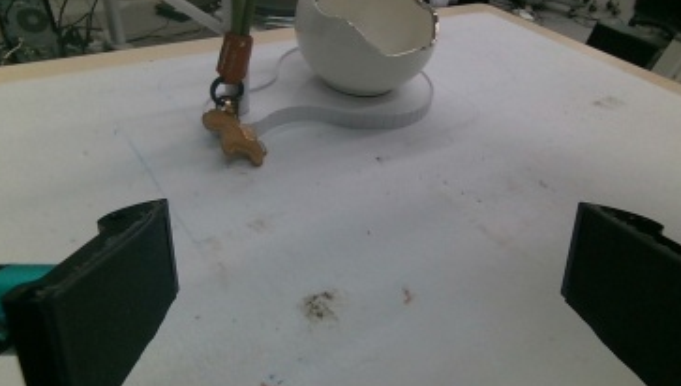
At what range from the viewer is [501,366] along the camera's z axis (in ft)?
0.74

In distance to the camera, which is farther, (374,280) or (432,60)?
(432,60)

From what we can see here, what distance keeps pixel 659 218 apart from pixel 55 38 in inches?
69.32

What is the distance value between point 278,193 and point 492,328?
0.17 meters

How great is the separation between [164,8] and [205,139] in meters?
2.21

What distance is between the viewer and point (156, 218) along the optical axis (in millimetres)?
77

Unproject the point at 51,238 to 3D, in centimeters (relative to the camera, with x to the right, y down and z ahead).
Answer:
(-17.7, 2.8, 24.3)

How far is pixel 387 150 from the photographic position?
367mm

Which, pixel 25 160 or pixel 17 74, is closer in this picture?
pixel 25 160

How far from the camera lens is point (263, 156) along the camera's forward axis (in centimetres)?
33.2

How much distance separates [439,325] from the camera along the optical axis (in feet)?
0.79

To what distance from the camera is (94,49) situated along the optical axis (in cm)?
168.5

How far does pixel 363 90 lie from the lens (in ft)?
1.27

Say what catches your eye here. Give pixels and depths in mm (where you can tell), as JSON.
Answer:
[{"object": "white cracked-egg-shaped bowl", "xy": [366, 30]}, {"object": "gold-brown charm", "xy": [237, 139], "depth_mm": 317}, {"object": "brown leather sleeve", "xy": [235, 57], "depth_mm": 302}]

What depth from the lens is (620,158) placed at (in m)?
0.42

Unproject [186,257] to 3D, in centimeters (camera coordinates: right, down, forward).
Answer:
(-9.5, 4.0, 24.9)

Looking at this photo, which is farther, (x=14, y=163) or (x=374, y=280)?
(x=14, y=163)

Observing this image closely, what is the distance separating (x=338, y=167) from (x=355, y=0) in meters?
0.19
